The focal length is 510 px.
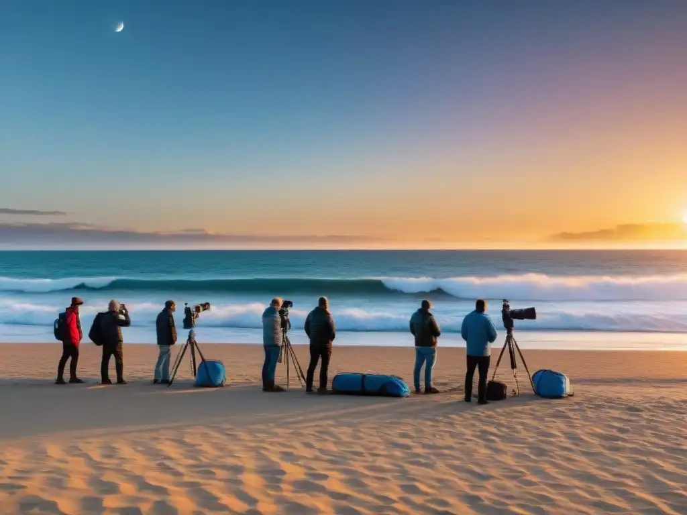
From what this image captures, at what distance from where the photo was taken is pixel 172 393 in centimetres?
765

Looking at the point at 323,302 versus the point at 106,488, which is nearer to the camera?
the point at 106,488

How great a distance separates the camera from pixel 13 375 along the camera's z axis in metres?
9.17

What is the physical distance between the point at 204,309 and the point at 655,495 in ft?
21.5

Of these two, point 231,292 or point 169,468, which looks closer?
point 169,468

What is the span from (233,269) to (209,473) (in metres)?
56.2

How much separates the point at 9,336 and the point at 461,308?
19371mm

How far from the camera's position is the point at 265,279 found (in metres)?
42.6

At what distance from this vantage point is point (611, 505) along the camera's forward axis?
390cm

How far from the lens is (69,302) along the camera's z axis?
2664cm

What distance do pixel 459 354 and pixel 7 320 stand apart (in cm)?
1807

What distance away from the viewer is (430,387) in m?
7.72

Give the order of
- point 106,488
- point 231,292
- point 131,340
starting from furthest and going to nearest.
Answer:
point 231,292, point 131,340, point 106,488

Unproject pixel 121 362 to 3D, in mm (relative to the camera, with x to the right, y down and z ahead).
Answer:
(-3587, 1693, 8219)

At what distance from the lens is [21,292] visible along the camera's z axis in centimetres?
3603

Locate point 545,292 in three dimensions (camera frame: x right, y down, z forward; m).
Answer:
(15.44, 2.69, 38.91)

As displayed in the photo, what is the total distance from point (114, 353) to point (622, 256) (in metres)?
82.0

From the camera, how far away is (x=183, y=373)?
920 cm

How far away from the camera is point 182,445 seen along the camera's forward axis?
511 centimetres

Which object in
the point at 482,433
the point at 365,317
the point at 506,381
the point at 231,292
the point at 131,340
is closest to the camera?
the point at 482,433

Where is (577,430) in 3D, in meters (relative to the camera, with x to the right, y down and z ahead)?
(2.65, 1.95, 5.75)

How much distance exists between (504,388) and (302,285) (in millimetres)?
33097

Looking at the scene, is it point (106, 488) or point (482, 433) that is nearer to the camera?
point (106, 488)
